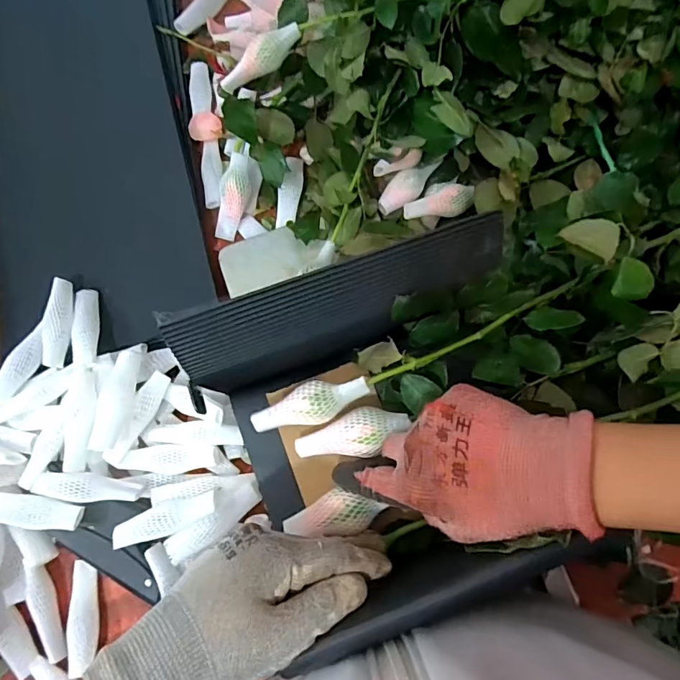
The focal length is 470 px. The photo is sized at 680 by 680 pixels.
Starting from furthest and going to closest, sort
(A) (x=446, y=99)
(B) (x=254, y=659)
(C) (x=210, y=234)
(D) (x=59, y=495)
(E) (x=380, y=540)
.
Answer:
(C) (x=210, y=234) > (A) (x=446, y=99) > (D) (x=59, y=495) > (E) (x=380, y=540) > (B) (x=254, y=659)

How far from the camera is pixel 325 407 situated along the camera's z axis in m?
0.310

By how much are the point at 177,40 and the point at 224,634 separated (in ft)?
2.092

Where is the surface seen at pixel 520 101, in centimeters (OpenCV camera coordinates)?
(19.1, -25.2, 49.2)

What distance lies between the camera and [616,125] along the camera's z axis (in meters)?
0.514

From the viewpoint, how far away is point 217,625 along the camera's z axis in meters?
0.231

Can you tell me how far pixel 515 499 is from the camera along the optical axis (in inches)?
9.58

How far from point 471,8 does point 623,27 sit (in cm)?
17.3

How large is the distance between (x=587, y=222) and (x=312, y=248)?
262mm

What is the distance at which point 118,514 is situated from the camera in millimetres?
401

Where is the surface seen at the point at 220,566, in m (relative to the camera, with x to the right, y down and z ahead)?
(-0.066, 0.126, 0.258)

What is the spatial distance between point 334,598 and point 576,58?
54.7 centimetres

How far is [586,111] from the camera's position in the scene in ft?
1.668

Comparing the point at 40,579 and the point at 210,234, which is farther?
the point at 210,234

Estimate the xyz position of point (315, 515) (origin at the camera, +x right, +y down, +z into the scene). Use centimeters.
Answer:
(-1.7, 11.9, 31.5)

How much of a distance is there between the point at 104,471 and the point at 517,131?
0.534 metres

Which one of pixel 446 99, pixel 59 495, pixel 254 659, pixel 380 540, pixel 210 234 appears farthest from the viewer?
pixel 210 234

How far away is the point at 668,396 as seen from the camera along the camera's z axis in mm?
330

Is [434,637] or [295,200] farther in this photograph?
[295,200]

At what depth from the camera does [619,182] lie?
42.5 cm

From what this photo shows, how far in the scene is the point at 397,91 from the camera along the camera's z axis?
0.474 meters

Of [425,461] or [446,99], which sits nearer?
[425,461]

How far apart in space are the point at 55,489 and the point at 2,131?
38.9 cm
